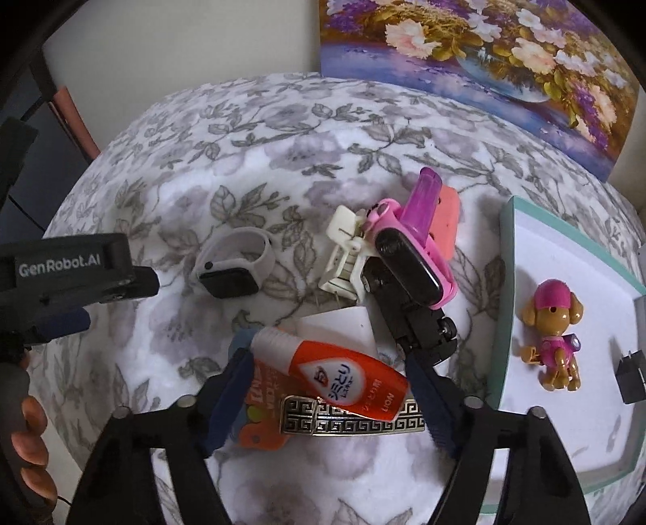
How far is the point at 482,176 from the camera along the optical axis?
0.200 metres

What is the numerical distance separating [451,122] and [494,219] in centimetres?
16.8

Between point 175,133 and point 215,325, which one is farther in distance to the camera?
point 175,133

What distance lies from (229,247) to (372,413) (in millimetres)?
153

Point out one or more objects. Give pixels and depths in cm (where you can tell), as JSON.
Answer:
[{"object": "white charger", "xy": [343, 324], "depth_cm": 12.8}, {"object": "black toy car", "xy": [416, 326], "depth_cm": 12.3}, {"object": "flower painting", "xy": [485, 61]}, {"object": "toy dog", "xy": [554, 337]}, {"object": "pink watch", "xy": [407, 262], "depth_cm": 11.0}, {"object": "metal patterned clip", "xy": [356, 421], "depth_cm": 10.8}]

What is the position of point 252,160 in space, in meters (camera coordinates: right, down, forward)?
(-0.074, -0.123, 0.217)

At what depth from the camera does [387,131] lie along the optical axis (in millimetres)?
218

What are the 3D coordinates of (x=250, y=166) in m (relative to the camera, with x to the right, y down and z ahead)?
(-0.076, -0.116, 0.218)

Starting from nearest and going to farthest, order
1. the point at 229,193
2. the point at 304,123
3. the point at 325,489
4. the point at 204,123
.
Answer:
the point at 325,489 → the point at 229,193 → the point at 304,123 → the point at 204,123

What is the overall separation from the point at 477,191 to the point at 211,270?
0.229 metres

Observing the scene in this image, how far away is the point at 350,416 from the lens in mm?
109

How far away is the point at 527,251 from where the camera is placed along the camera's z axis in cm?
16.1

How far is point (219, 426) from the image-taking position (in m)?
0.069

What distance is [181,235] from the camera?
19.3cm

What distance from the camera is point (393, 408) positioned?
3.87 inches

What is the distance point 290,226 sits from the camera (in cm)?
18.7

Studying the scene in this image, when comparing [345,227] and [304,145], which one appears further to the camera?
[304,145]

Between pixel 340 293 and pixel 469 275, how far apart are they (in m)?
0.096
